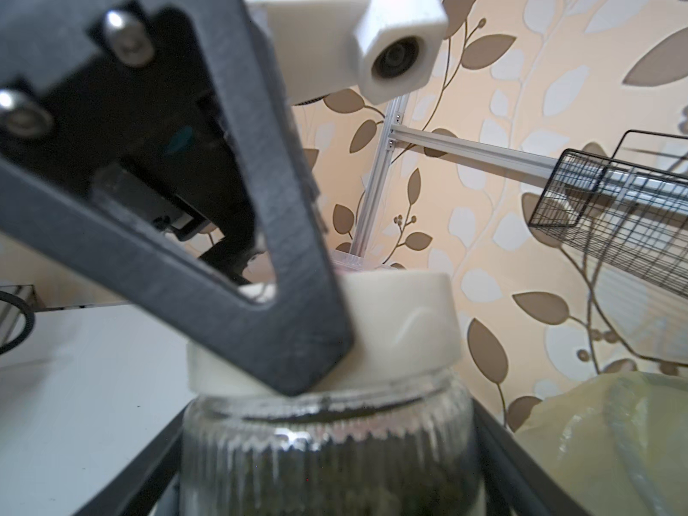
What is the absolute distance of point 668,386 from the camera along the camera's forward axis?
0.770 ft

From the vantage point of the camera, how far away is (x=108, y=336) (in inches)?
19.13

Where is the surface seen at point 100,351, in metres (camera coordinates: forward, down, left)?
(0.456, 0.144, 0.401)

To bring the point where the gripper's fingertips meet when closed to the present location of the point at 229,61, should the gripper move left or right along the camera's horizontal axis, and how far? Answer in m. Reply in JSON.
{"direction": "left", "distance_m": 0.016}

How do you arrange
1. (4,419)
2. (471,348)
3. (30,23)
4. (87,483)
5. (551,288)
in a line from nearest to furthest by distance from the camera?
(30,23) < (87,483) < (4,419) < (551,288) < (471,348)

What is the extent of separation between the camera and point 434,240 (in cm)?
69.8

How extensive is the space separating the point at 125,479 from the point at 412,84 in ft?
0.468

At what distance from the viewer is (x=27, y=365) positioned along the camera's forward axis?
403 mm

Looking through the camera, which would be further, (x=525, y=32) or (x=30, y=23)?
(x=525, y=32)

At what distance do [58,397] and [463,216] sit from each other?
29.35 inches

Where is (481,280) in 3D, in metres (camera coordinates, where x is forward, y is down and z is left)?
(0.605, 0.042, -0.278)

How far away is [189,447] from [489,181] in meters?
0.640

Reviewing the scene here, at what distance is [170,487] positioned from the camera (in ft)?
0.267

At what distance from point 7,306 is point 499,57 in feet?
3.237

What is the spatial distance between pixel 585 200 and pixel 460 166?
24.3cm

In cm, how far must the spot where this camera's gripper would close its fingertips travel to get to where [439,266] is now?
63.3

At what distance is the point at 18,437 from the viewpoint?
0.328 metres

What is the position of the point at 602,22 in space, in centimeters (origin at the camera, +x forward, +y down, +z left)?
(45.2, -33.4, -39.1)

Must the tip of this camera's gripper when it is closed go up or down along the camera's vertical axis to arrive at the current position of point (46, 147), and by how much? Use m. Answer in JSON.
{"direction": "up", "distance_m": 0.070}

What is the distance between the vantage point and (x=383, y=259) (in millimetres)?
836

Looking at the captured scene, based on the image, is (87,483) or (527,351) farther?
(527,351)

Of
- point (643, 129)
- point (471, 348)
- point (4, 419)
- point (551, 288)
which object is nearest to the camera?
point (4, 419)

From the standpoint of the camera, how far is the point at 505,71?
56.6 cm

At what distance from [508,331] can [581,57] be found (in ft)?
1.445

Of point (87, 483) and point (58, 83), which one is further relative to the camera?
point (87, 483)

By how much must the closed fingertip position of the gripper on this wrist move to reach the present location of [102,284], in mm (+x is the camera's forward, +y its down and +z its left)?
(-45, -44, 41)

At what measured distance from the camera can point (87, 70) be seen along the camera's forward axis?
1.97 inches
